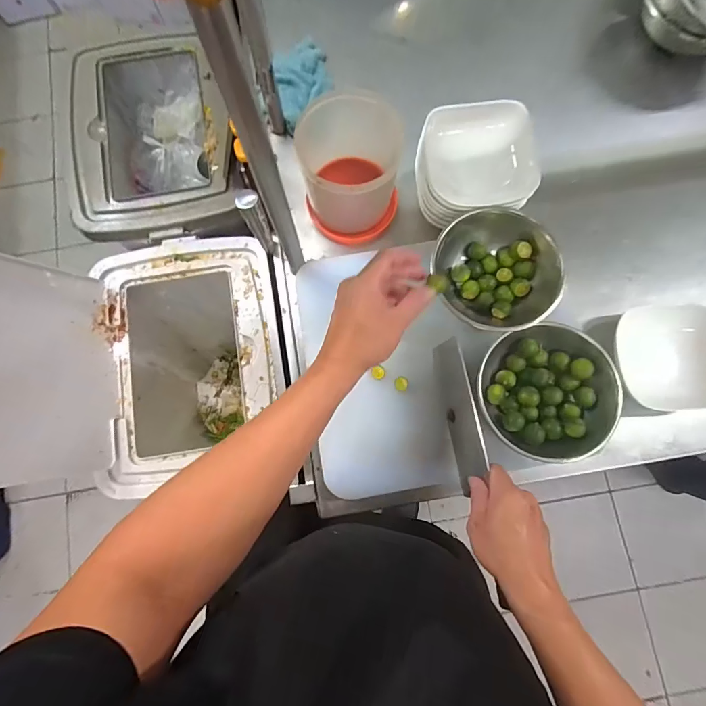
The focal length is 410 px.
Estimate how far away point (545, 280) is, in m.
0.53
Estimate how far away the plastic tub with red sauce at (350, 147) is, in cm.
57.8
